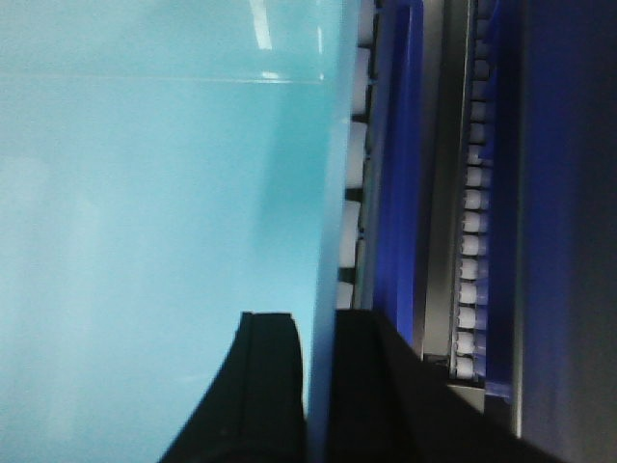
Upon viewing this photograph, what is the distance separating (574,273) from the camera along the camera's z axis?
23.0 centimetres

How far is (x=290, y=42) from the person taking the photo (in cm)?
21.2

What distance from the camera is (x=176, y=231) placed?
8.20 inches

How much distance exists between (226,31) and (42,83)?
0.093m

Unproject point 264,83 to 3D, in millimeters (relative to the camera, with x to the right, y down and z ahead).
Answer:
(-21, -62, 225)

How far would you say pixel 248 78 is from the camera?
8.83 inches

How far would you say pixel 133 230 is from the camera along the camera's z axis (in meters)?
0.210

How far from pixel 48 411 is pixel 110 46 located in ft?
0.530

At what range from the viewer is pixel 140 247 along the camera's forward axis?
0.688 ft

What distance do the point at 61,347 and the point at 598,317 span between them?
0.244 meters

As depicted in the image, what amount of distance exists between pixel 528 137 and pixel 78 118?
0.716 ft

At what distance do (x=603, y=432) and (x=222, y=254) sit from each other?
182mm

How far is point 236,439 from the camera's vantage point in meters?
0.071

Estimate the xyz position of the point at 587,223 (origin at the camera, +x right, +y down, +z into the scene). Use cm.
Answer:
(13.5, 0.4, 23.5)

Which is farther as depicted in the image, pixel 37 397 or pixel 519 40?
pixel 519 40

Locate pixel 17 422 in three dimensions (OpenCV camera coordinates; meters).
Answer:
(-0.123, 0.087, 0.204)

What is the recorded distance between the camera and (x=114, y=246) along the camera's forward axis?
0.211 meters

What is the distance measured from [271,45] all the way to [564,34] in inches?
6.07

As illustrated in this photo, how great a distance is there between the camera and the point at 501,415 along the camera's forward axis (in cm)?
22.7
